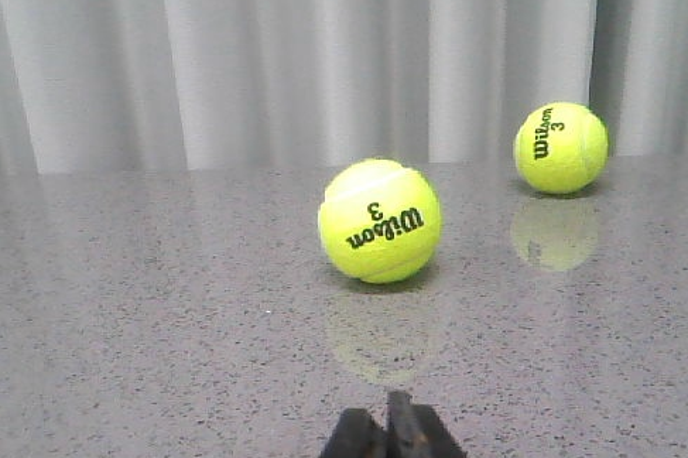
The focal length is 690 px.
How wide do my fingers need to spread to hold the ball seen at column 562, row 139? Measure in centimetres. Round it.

around 7 centimetres

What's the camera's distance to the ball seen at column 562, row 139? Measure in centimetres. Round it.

around 50 centimetres

